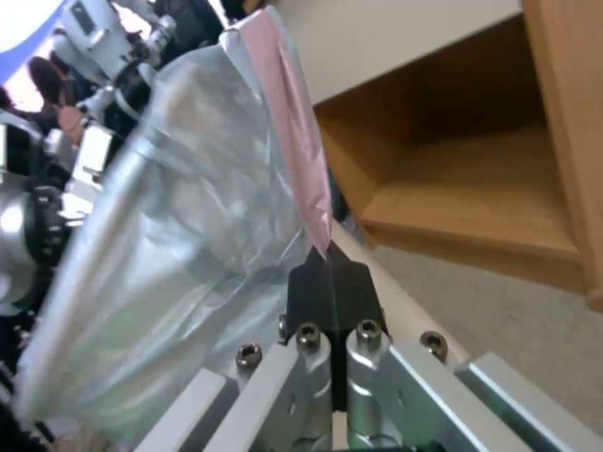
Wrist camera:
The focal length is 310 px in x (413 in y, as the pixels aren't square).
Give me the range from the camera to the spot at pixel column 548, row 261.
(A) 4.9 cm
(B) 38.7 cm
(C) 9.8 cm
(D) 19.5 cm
B
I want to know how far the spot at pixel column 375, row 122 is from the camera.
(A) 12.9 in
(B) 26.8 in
B
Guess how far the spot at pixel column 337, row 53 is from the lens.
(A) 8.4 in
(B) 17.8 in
B
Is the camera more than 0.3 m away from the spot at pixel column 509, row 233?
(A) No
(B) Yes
B
